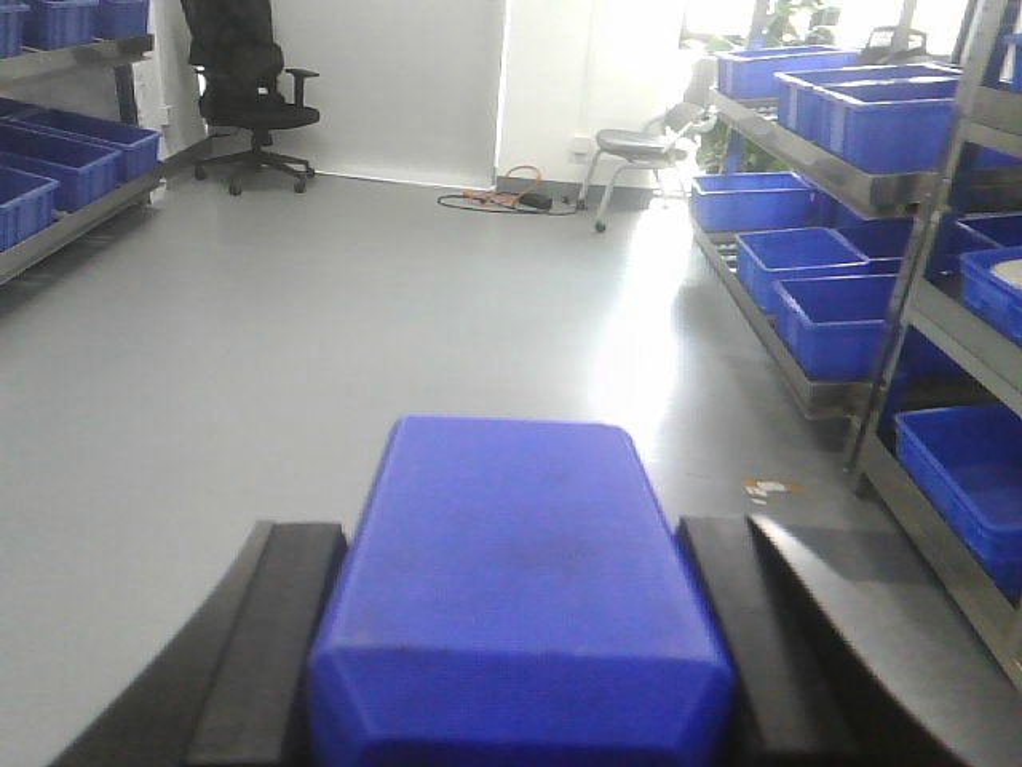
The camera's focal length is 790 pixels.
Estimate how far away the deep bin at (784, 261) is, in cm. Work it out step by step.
Physical span ≈ 36.7 cm
Endpoints: (741, 280), (842, 237)
Span in pixels = √((842 − 741)² + (280 − 237)²) = 110 px
Depth = focal length × physical span / span in pixels = 790 × 36.7 / 110 = 263.6 cm
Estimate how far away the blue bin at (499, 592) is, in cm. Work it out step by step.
Physical span ≈ 4.0 cm
Endpoints: (334, 592), (700, 592)
Span in pixels = 700 − 334 = 366 px
Depth = focal length × physical span / span in pixels = 790 × 4.0 / 366 = 8.6 cm
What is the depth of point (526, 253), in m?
3.50
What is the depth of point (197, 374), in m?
2.24
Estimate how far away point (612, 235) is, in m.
3.85
